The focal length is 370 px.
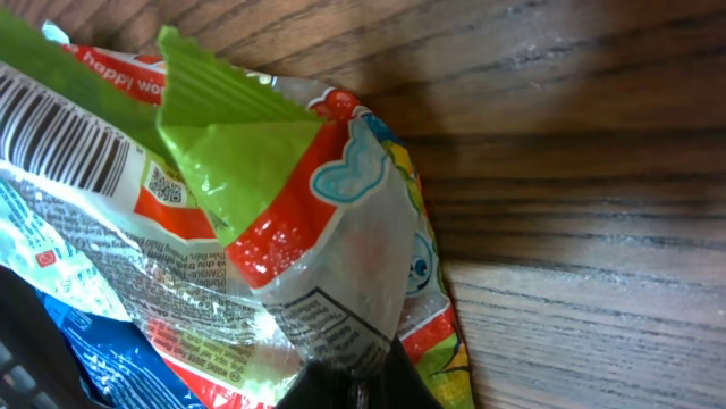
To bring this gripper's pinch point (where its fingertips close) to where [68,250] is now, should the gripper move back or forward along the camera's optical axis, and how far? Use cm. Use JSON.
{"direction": "forward", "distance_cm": 3.8}

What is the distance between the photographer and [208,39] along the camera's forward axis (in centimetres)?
10.2

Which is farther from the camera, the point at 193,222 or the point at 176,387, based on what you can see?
the point at 176,387

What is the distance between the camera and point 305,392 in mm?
59

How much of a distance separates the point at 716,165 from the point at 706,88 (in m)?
0.014

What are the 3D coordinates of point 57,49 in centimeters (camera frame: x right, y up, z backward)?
(-5.9, 3.0, -7.2)

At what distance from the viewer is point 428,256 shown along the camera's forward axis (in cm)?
9.1

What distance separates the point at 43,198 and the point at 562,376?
0.129m

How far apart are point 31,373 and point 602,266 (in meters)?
0.475

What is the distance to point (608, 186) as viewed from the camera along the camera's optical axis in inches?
2.79

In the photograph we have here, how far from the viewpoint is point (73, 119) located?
0.229ft

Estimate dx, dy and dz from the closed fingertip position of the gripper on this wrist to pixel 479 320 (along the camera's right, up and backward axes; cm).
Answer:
(3.4, 0.2, -0.8)

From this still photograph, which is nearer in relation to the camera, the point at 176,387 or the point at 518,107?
the point at 518,107

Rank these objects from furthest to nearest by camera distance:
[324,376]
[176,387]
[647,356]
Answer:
[176,387]
[647,356]
[324,376]

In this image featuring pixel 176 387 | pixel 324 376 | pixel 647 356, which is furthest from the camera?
pixel 176 387

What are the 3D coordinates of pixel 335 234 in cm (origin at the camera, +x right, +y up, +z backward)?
(-0.4, -0.5, -6.2)

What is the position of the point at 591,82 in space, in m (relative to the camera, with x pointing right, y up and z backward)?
(0.041, 0.021, -0.064)

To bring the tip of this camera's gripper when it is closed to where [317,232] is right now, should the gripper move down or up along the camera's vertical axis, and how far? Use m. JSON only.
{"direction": "up", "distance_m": 0.030}

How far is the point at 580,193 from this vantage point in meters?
0.074

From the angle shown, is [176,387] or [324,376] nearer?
[324,376]

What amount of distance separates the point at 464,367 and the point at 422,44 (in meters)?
0.090

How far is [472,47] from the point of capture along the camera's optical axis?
7.1cm

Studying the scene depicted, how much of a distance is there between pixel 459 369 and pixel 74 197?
10.6cm

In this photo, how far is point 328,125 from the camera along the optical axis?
64 mm

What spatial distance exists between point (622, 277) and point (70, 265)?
0.569 feet

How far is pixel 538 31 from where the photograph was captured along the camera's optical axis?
0.212 feet

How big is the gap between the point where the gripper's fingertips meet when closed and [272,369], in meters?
0.025
